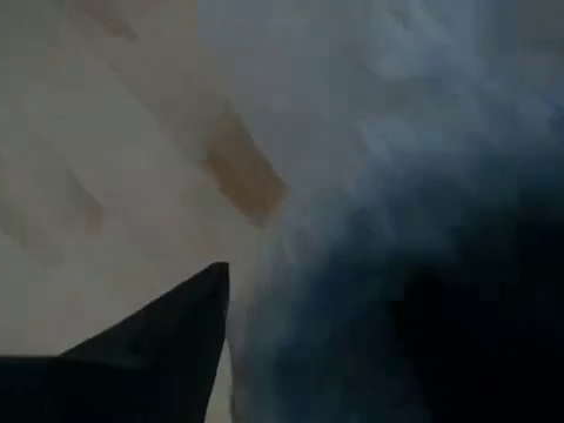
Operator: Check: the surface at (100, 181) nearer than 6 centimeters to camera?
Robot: Nope
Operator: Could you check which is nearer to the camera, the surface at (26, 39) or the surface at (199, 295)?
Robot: The surface at (199, 295)
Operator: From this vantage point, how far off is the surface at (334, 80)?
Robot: Roughly 12.9 centimeters
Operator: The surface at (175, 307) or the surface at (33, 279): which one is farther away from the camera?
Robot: The surface at (33, 279)
